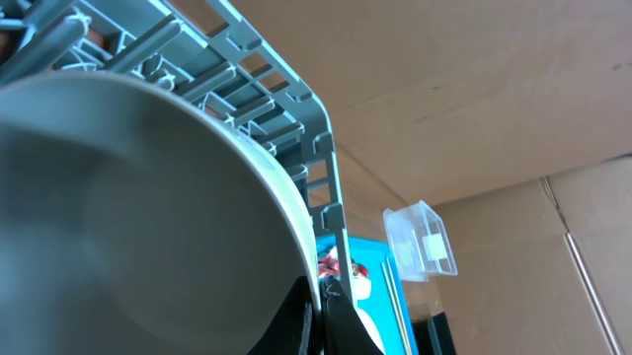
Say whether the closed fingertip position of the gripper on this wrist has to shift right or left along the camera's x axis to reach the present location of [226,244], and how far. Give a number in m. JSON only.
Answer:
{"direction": "left", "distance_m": 0.036}

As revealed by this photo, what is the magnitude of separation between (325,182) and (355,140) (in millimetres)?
358

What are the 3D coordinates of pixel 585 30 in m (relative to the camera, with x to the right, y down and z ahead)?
(0.397, -0.220, 0.470)

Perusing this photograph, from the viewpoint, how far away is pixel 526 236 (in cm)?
111.5

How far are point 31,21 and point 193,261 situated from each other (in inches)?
8.08

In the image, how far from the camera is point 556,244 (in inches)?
41.90

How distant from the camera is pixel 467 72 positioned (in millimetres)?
531

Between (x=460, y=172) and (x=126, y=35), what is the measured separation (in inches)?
36.07

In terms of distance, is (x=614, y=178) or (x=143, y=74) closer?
(x=143, y=74)

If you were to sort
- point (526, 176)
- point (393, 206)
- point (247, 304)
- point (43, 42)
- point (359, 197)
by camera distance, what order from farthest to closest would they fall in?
point (526, 176), point (393, 206), point (359, 197), point (43, 42), point (247, 304)

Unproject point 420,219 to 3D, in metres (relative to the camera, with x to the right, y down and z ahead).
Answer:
(0.259, 0.102, 0.805)

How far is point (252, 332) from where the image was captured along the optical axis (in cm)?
13.2

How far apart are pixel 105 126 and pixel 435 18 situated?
43.6 centimetres

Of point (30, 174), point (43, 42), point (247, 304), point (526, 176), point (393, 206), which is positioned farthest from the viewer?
point (526, 176)

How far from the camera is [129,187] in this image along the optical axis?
12.6 cm

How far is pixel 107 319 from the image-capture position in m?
0.128

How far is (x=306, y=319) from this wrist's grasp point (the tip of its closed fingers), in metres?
0.026

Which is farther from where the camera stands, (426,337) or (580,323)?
(580,323)

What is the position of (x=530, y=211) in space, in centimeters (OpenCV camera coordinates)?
(75.6, 11.6, 112.4)

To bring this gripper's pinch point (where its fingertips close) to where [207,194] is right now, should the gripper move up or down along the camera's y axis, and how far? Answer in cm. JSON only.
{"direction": "up", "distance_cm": 2.7}

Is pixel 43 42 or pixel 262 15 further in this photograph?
pixel 262 15

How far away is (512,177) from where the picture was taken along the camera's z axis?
1.054 m

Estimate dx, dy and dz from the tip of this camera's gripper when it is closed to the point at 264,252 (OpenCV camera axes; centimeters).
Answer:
(-2.0, -0.5, 3.1)

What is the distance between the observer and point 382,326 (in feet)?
1.976

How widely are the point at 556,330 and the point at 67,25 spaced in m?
1.353

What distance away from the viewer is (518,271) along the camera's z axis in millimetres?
1101
